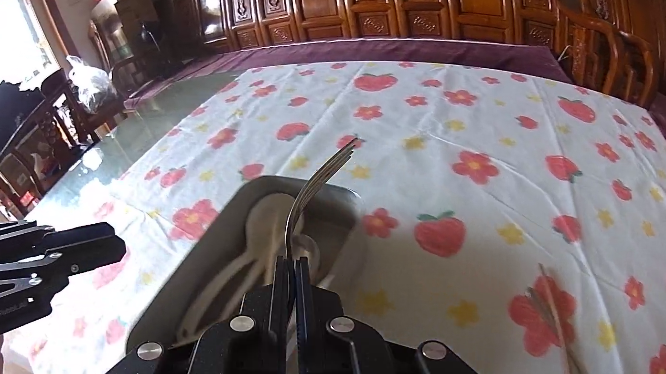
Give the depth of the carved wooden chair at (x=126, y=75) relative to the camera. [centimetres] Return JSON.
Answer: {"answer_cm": 145.8}
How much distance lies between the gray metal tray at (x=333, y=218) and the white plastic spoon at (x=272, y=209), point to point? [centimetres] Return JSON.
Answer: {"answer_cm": 5.9}
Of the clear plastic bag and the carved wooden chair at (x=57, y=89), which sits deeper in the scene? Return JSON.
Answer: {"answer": "clear plastic bag"}
